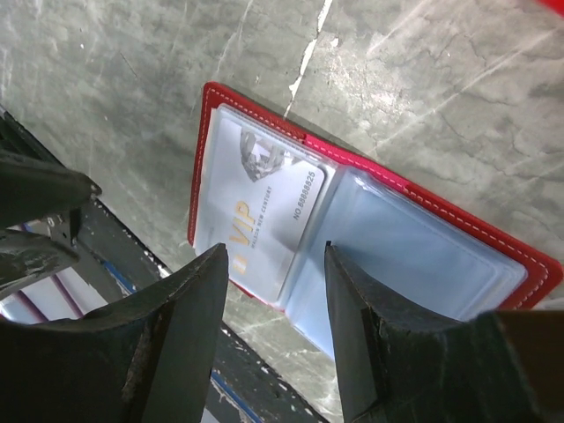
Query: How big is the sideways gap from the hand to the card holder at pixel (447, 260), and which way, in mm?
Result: right by 62
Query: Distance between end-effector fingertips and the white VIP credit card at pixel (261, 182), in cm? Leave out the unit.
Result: 3.3
